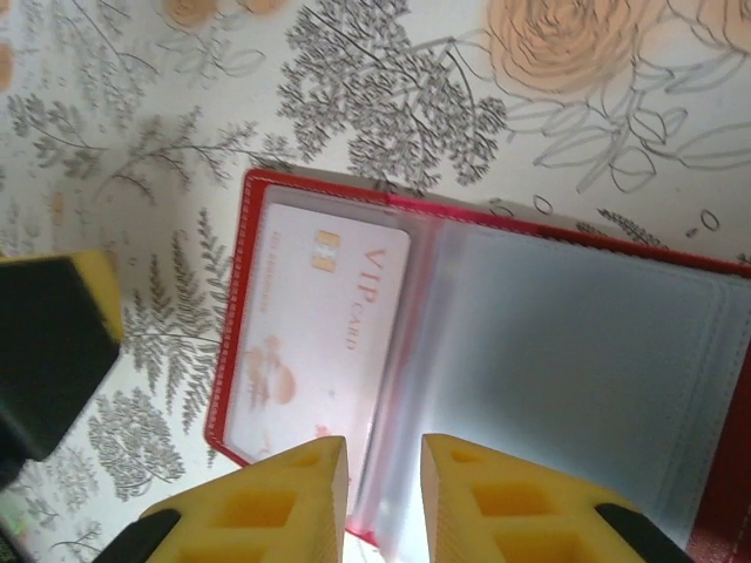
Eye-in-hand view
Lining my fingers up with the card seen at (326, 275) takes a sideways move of 1.7 cm to the left.
